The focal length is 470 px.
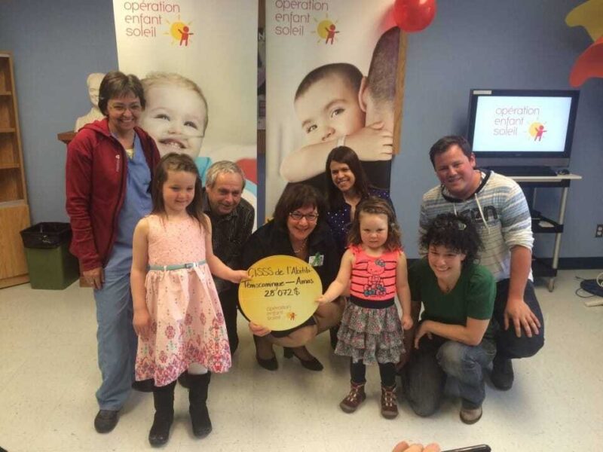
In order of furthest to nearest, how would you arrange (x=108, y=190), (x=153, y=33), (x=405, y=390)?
(x=153, y=33), (x=405, y=390), (x=108, y=190)

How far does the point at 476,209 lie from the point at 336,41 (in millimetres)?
1641

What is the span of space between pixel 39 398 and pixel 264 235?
125 centimetres

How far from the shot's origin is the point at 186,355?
1.82m

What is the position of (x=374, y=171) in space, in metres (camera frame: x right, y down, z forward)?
(0.53, -0.39, 3.38)

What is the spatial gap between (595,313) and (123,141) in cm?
307

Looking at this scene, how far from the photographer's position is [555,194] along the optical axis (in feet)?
12.3

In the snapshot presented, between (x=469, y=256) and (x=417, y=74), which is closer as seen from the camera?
(x=469, y=256)

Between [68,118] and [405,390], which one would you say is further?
[68,118]

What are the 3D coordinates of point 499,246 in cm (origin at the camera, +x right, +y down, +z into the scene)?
(90, 9, 214)

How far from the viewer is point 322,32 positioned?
10.1ft

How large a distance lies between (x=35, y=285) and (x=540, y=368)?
10.7ft

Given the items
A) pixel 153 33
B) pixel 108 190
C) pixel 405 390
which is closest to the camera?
pixel 108 190

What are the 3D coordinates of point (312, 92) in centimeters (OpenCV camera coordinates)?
(7, -91, 320)

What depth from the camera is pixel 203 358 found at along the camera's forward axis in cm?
181

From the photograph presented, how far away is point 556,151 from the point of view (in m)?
3.43

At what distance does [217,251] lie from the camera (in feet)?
7.22

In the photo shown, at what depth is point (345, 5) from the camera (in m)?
3.05

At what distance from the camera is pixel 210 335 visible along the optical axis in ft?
5.89

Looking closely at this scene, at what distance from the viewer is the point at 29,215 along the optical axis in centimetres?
339

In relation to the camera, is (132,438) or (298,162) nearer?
(132,438)

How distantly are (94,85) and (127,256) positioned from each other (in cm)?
175

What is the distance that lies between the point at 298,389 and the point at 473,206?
3.88 ft
